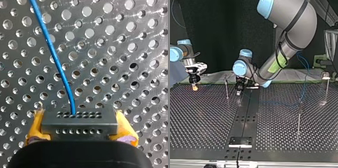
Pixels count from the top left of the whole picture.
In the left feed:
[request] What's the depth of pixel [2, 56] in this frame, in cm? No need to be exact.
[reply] 22 centimetres
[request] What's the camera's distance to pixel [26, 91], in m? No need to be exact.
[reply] 0.23 metres
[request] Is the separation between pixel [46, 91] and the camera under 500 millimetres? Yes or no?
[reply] yes
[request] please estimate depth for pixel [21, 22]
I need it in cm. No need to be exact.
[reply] 21 centimetres
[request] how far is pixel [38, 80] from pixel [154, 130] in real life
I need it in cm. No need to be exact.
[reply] 14 centimetres
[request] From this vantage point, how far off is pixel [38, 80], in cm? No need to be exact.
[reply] 23 centimetres
